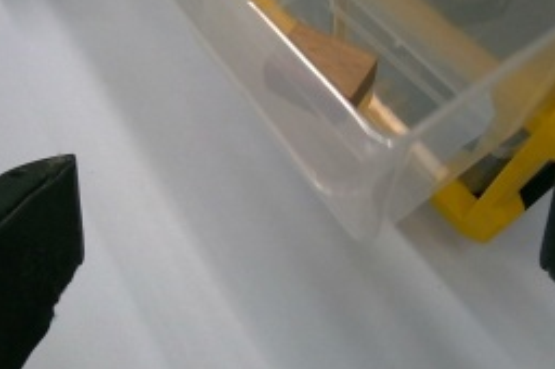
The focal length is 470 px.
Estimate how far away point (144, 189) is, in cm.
30.6
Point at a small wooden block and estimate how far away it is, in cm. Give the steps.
Pixel: (343, 61)
Opposite edges: (313, 29), (369, 85)
Span in the image = sqrt((369 - 313)**2 + (85 - 29)**2) = 79 px
Real span ~ 3.1 cm
Depth = focal length * real span / span in the image = 470 * 3.1 / 79 = 18.4 cm
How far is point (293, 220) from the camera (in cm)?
28.9
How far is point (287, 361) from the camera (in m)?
0.252
